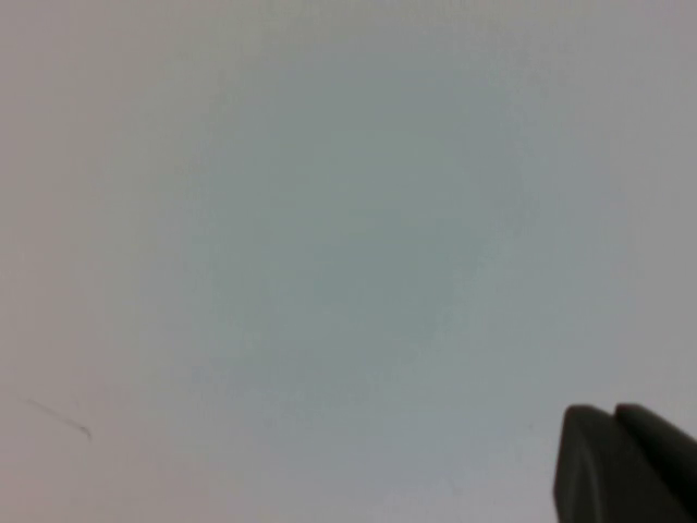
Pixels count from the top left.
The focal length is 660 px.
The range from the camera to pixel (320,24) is 48cm.
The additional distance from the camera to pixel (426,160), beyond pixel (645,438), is 40cm.
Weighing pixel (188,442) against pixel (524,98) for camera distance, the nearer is pixel (524,98).
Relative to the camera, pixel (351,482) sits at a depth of 59cm.
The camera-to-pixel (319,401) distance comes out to 57cm.
